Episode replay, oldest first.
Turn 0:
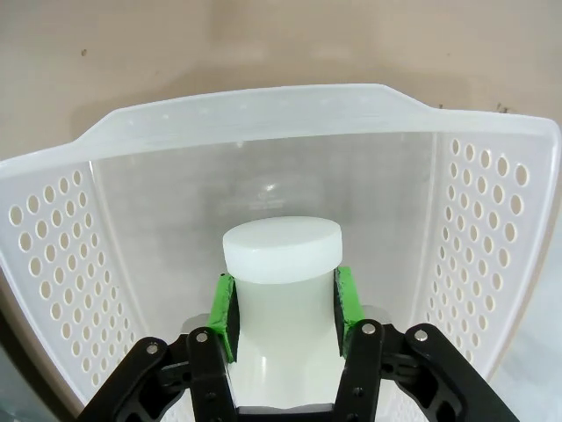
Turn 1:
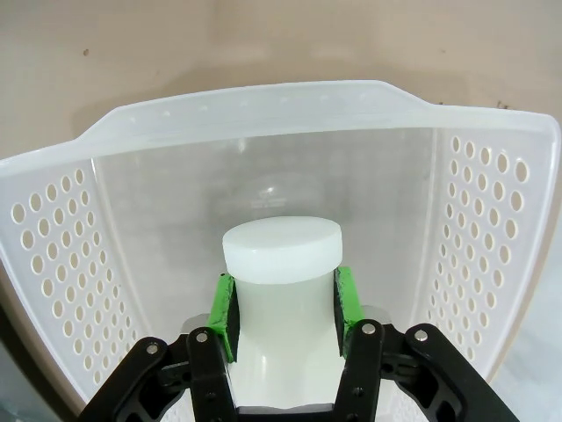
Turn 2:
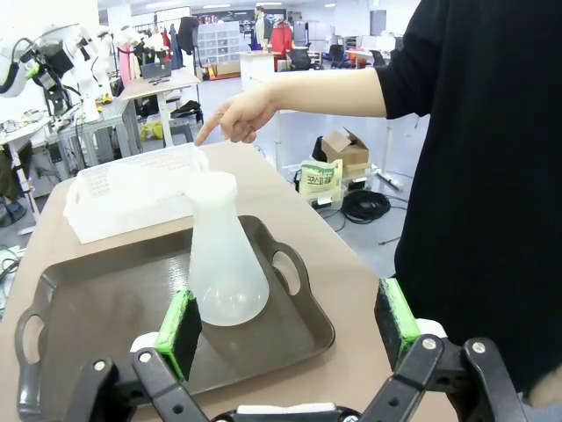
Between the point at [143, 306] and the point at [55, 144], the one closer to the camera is the point at [143, 306].
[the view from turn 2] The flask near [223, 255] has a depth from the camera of 0.325 m.
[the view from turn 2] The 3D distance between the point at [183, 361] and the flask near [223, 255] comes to 0.227 m.
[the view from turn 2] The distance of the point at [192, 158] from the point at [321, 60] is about 5.815 m.
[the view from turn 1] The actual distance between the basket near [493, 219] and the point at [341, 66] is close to 0.100 m.
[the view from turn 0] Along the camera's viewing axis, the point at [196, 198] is 0.161 m out.
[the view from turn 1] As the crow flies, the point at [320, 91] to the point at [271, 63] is 0.078 m.
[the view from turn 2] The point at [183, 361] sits 0.101 m from the camera.
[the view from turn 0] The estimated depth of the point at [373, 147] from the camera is 0.154 m.
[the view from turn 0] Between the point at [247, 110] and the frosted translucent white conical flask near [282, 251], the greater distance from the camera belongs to the frosted translucent white conical flask near [282, 251].
